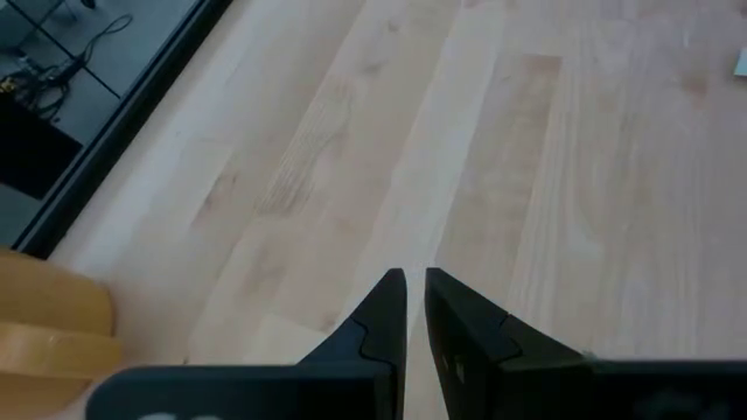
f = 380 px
How far off is the orange mug from the fingertips in each gripper direction?
(A) left 17.0cm; down 7.5cm; forward 5.7cm (B) left 17.0cm; up 7.5cm; forward 5.7cm (C) right 17.0cm; down 7.5cm; forward 5.7cm (D) right 17.0cm; up 7.5cm; forward 5.7cm
=> (A)
